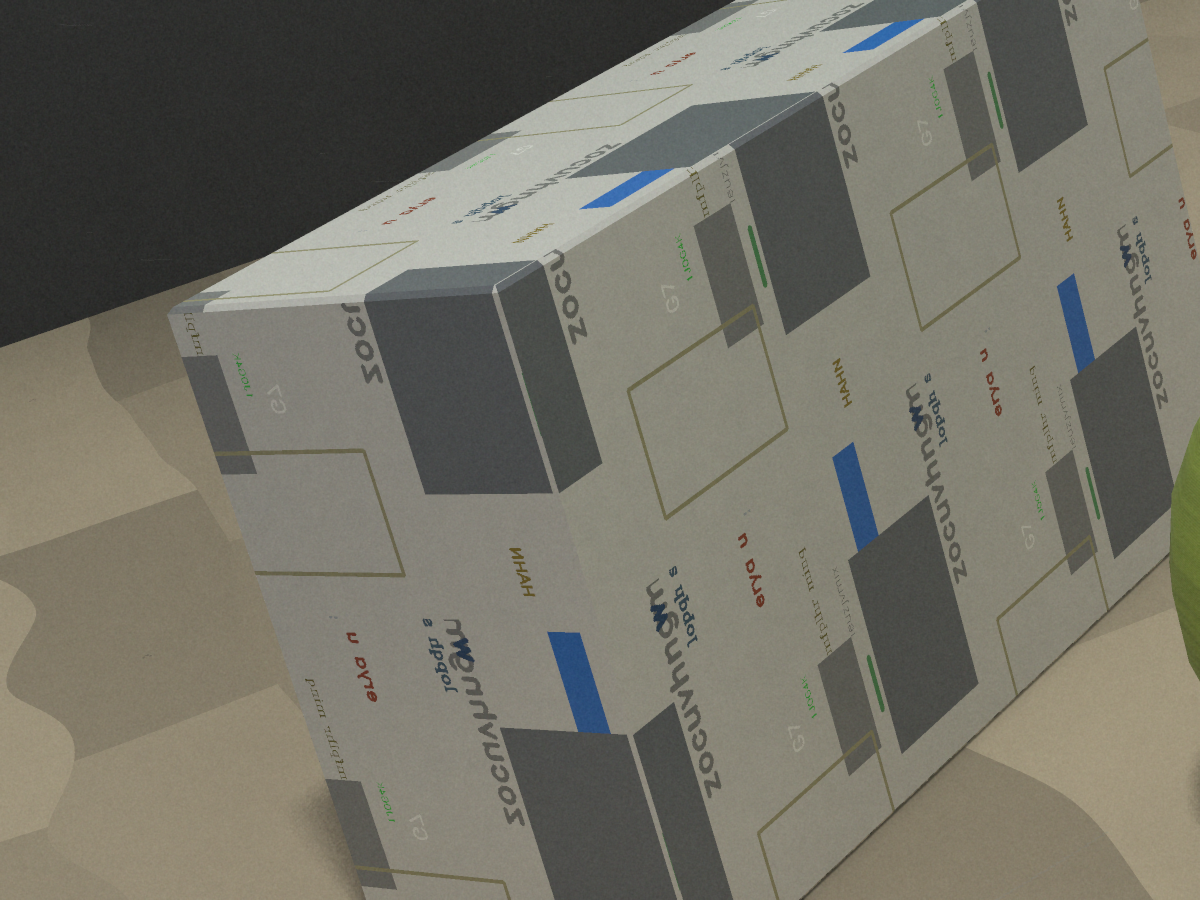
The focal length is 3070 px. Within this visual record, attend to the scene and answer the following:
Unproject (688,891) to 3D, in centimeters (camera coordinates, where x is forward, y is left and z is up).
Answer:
(41.8, -1.2, -6.0)

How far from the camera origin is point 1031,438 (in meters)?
0.486

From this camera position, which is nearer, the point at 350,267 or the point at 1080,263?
the point at 350,267

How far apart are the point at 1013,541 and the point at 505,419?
11.4 centimetres

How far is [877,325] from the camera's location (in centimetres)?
45.4

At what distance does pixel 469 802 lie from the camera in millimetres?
436

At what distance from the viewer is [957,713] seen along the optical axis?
1.539 ft

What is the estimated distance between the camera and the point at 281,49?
3.016ft

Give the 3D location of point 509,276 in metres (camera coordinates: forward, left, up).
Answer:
(0.394, 0.012, 0.022)

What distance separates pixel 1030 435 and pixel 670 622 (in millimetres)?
94

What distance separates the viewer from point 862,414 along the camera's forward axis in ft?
1.480

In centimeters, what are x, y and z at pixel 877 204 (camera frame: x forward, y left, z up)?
(45.5, -4.1, 3.6)

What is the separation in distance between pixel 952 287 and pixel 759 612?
0.069 metres

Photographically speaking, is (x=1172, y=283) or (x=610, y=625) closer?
(x=610, y=625)

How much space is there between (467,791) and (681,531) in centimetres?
5.1

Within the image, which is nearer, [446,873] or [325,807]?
[446,873]

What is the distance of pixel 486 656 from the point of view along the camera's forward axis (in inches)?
16.58

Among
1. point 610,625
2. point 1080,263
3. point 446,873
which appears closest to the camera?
point 610,625

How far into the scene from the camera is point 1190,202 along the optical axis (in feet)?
2.333

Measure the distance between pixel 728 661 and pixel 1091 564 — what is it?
97 mm

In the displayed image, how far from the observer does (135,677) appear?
60.8 cm

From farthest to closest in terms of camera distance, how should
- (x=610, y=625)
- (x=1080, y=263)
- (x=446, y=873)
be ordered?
(x=1080, y=263), (x=446, y=873), (x=610, y=625)

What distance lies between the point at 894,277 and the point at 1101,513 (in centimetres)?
6.8
